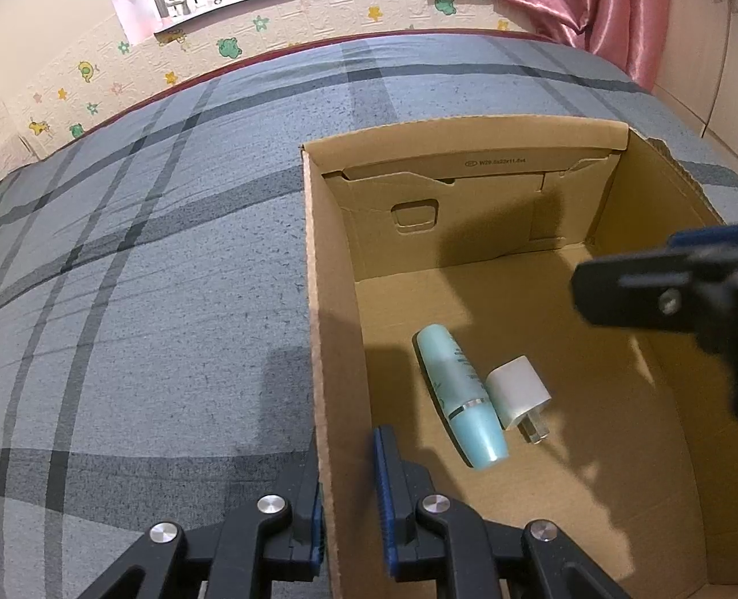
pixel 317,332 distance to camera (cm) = 10.5
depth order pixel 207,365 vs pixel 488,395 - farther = pixel 207,365
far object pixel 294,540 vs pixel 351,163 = pixel 351,163
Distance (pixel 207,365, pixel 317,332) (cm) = 16.3
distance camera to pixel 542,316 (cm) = 22.0
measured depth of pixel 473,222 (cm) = 22.7
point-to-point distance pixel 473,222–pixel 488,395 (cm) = 11.5
